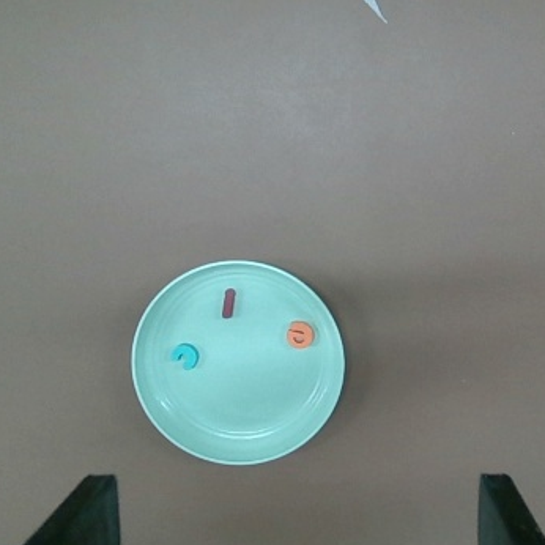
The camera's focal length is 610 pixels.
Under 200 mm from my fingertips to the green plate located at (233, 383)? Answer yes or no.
No.
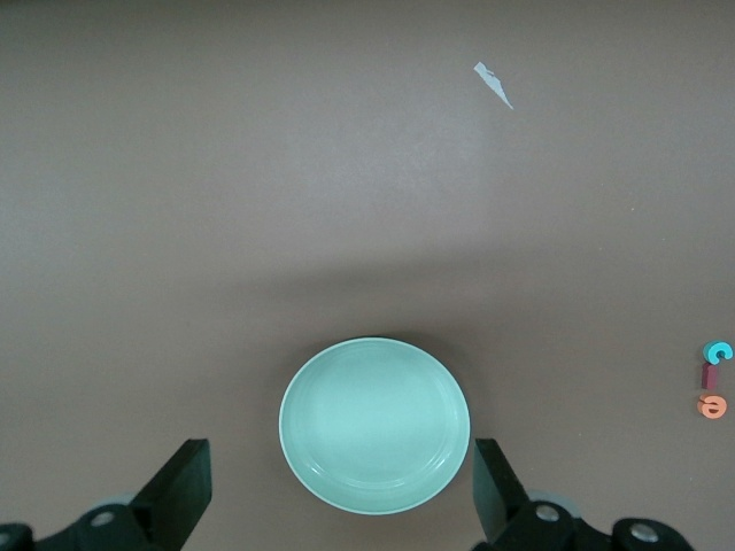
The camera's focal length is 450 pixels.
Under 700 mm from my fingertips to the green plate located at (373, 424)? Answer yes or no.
Yes.
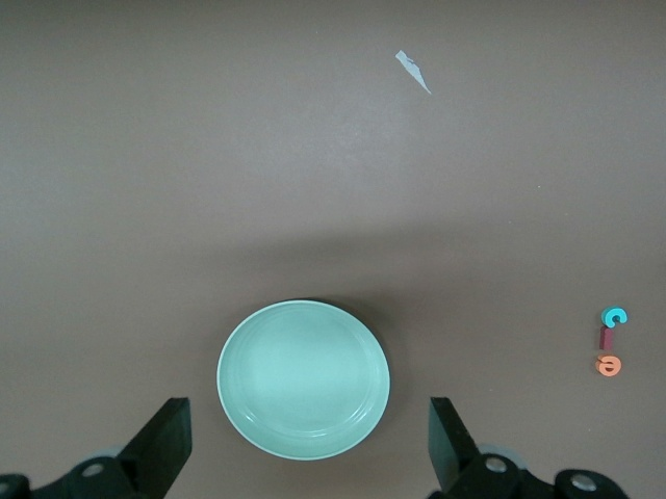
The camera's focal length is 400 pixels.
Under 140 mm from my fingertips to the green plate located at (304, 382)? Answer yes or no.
No.
